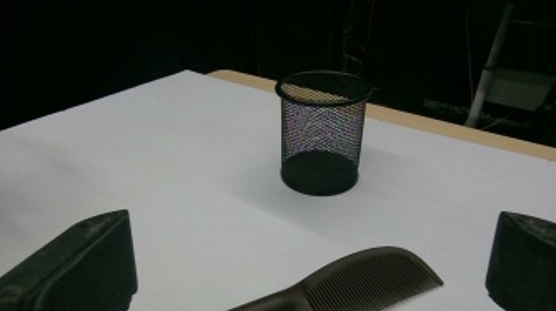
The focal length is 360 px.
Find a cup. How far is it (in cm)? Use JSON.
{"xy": [313, 165], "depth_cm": 34.3}
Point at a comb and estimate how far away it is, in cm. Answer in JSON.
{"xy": [377, 278], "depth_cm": 26.4}
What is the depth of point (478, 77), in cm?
171.0
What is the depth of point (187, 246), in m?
0.31
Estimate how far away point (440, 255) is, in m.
0.29
